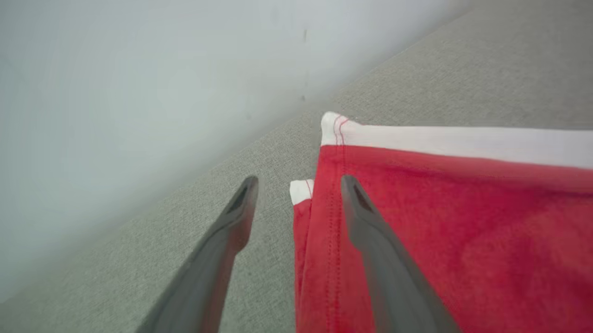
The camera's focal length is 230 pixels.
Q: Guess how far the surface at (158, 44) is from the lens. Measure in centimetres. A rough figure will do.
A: 24 cm.
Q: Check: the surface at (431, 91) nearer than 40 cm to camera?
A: Yes.
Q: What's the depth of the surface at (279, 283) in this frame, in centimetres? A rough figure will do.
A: 13 cm.
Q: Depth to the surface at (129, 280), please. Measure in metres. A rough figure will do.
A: 0.15 m.
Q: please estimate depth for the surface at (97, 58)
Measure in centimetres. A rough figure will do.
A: 22 cm.
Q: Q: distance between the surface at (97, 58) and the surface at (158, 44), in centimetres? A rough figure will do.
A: 6 cm.
